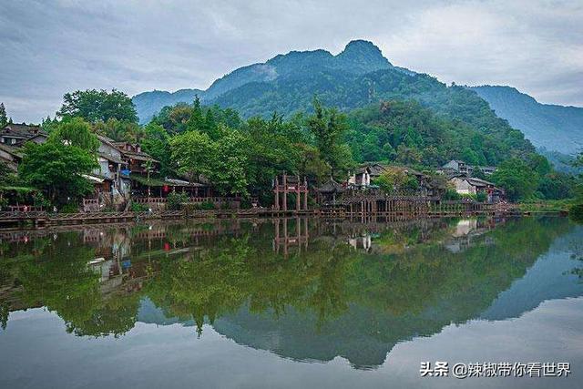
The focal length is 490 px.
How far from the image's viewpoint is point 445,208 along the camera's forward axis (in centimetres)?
6950

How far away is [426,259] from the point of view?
2302 cm

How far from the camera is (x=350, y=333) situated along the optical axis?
37.0 feet

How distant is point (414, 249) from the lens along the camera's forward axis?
26.9 meters

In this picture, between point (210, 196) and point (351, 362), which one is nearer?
point (351, 362)

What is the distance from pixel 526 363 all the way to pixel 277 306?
664 cm

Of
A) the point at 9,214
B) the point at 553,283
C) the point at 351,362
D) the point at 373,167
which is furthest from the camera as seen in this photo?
the point at 373,167

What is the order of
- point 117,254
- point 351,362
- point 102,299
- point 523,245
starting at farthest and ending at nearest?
point 523,245 → point 117,254 → point 102,299 → point 351,362

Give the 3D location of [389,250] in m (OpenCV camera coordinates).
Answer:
(5.26, 3.04, 26.25)

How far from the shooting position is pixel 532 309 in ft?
44.9

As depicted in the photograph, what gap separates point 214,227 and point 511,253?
23.2 meters

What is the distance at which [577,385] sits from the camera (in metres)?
8.00

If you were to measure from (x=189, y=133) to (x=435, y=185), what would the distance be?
40.1 meters

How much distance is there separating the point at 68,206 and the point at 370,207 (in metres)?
33.9

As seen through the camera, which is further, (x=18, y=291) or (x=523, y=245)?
(x=523, y=245)

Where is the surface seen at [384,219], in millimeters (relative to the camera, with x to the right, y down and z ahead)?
(10635, 2801, 55625)

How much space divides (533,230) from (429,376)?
34670 mm

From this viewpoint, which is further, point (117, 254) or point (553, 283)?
point (117, 254)

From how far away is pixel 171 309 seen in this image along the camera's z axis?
1333 cm

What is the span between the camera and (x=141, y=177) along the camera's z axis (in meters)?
54.4

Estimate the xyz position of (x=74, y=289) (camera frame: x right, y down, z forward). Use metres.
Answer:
(-6.79, 2.96, 15.26)

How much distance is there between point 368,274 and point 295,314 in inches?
257

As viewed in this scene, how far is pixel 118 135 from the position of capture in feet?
220
